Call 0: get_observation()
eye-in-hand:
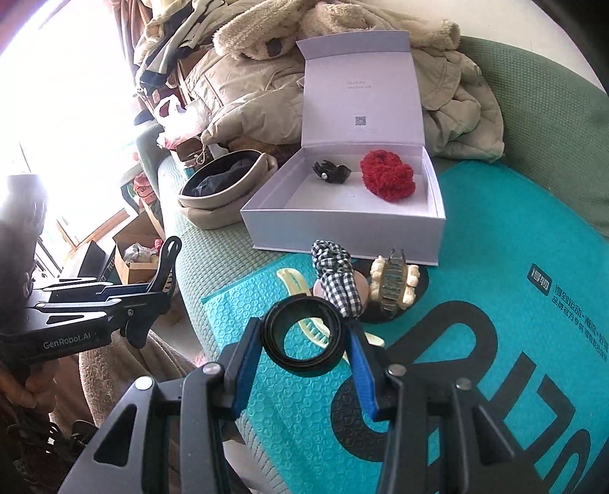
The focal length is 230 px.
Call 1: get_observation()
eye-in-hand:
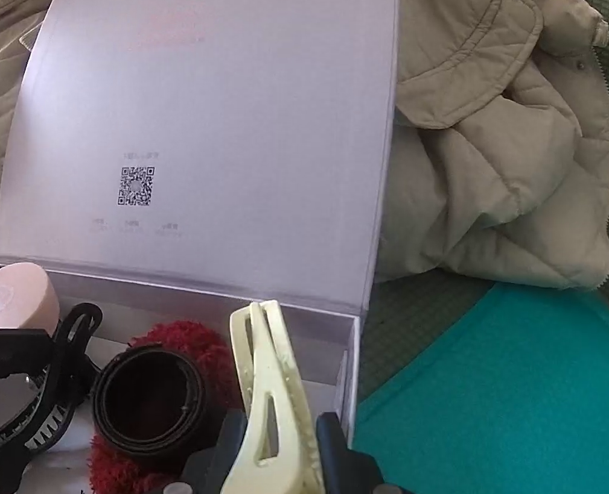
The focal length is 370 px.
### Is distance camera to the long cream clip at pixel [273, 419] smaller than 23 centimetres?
yes

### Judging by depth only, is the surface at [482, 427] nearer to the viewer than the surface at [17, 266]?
no

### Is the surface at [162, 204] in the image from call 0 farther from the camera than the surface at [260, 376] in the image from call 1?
yes

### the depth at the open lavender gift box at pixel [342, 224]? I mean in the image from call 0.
22.9 centimetres

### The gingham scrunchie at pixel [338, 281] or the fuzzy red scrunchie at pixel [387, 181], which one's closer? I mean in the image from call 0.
the gingham scrunchie

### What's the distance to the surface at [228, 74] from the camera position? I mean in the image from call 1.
15.9 centimetres

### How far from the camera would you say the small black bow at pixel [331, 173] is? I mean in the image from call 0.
37.0 centimetres

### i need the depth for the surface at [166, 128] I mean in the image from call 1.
16.2 centimetres

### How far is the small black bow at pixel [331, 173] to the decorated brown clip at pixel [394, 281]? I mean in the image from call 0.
24.9 centimetres

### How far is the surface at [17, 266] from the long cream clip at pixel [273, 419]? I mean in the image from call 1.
14.1 centimetres

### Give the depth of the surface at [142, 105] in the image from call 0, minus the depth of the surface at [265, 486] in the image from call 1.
89.7 centimetres

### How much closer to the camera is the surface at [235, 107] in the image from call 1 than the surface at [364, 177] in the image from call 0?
17.0 centimetres

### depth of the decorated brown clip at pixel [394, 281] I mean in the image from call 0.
18.6 centimetres

